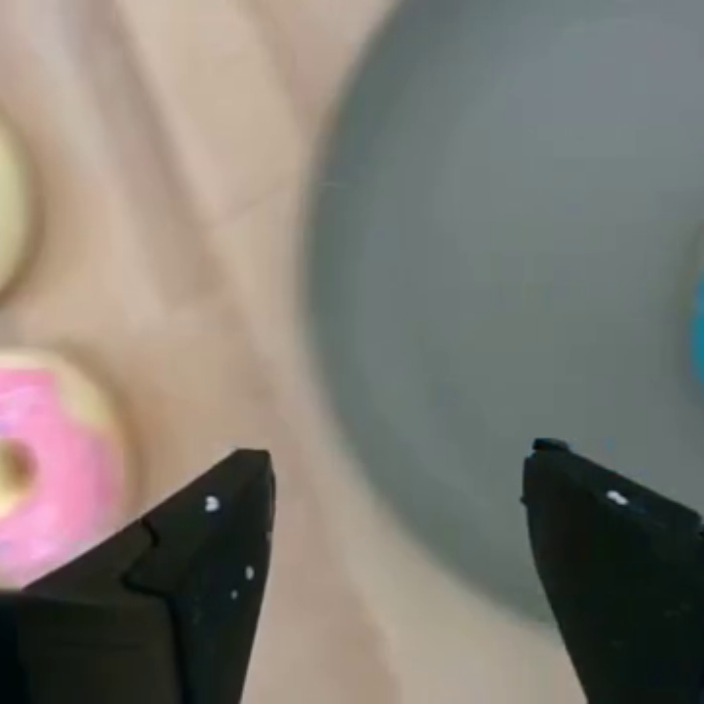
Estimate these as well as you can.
If the gripper closed right now aiming at the pink donut, on which side of the gripper, from the camera's view, would the pink donut be left behind, left or right? Format: JSON
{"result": "left"}
Which way should the pink donut be pushed to move it toward the middle of the photo, left or right? Format: JSON
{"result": "right"}
